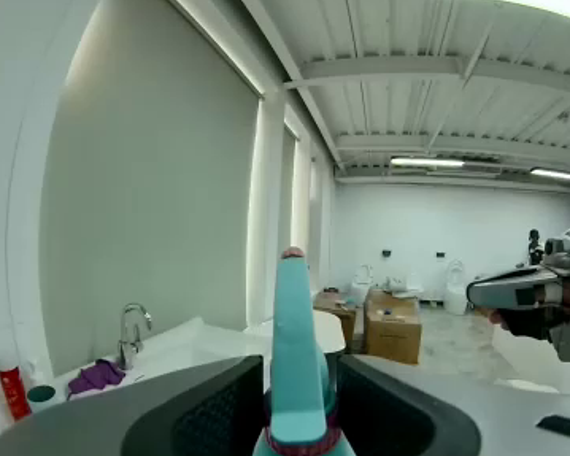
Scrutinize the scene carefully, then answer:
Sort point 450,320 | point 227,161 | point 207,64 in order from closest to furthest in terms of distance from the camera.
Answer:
point 207,64
point 227,161
point 450,320

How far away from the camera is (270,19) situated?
1.301m

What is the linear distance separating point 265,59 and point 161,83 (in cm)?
98.9

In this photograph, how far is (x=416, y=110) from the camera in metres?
2.446

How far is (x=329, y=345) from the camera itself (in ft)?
4.512

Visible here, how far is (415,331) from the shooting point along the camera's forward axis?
2019 millimetres

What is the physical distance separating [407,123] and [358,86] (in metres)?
1.022

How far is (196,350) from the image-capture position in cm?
95.7

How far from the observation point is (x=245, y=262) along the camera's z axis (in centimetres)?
195.1

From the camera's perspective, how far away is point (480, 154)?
10.359ft

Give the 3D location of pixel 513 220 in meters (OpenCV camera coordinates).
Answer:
(4.416, -0.207, 3.483)

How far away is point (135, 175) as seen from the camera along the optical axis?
0.984 meters

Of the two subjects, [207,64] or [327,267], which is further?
[327,267]

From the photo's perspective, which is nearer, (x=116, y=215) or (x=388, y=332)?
(x=116, y=215)

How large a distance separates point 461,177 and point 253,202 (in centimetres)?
385.2

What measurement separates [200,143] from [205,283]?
873mm

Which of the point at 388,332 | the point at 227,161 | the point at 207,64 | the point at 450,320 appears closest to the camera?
the point at 207,64

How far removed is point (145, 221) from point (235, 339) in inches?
27.49

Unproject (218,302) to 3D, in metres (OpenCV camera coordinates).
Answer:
(-0.478, 0.525, 1.633)

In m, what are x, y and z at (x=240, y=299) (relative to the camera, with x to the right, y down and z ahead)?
(-0.367, 0.579, 1.891)

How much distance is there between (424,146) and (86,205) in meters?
3.632

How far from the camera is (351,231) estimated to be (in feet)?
14.877
